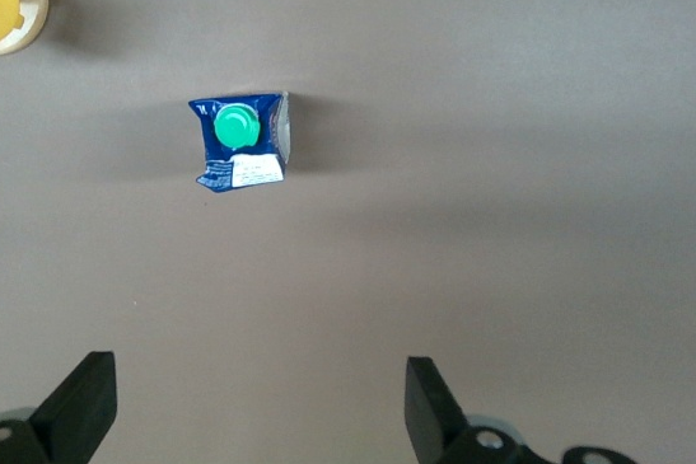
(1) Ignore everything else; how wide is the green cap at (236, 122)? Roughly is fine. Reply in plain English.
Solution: To grasp the green cap at (236, 122), the gripper must open about 3cm.
